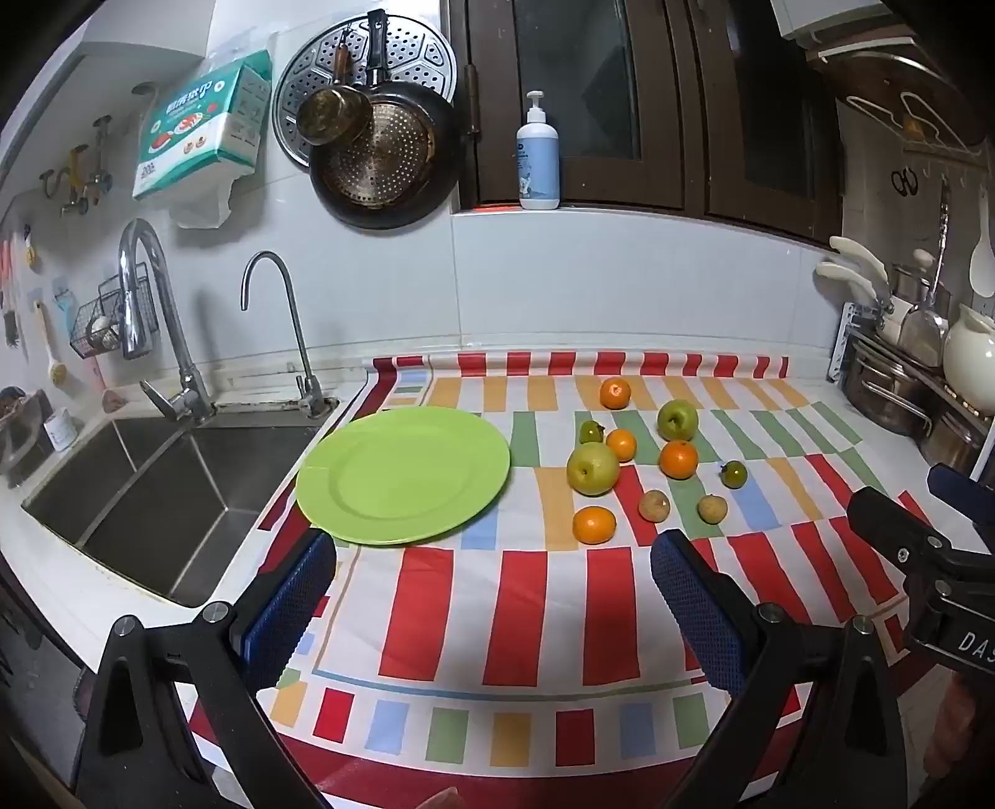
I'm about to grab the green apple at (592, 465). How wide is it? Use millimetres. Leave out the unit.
48
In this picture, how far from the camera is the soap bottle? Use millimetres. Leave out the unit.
419
